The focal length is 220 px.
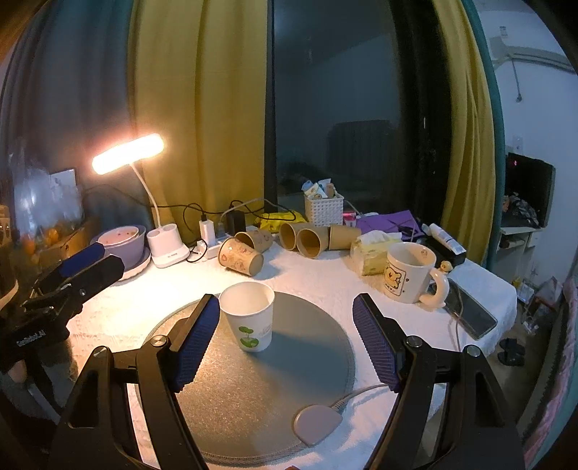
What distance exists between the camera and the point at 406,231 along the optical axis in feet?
1.84

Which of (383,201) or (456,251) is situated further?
(383,201)

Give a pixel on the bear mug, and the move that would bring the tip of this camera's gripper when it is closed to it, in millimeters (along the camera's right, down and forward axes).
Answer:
(412, 273), offset (209, 24, 198)

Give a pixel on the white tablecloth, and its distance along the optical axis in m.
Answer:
(325, 275), 0.464 m

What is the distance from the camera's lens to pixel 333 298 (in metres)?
0.39

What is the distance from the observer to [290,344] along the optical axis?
0.29 m

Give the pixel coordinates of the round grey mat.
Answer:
(253, 379)

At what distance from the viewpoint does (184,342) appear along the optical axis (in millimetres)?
73

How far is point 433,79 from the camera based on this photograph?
0.70m

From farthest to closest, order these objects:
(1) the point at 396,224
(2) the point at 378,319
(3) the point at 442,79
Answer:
(3) the point at 442,79
(1) the point at 396,224
(2) the point at 378,319

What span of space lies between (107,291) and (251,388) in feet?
1.31

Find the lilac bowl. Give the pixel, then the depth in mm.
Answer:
(133,252), 443 mm

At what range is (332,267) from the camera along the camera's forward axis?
1.605 ft

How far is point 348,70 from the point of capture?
779mm

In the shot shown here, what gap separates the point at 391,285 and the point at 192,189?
543 millimetres

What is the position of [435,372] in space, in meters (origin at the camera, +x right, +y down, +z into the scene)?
(0.050, 0.046, 0.052)

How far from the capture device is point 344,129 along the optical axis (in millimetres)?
864

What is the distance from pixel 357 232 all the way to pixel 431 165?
72.5 cm

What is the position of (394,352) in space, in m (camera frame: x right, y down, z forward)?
(0.040, 0.042, 0.067)

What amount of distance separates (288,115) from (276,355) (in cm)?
75.7

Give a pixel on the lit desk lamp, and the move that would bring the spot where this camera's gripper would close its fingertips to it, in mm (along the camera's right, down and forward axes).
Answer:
(126, 153), offset (-310, -199, 195)

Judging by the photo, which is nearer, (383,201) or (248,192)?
(248,192)
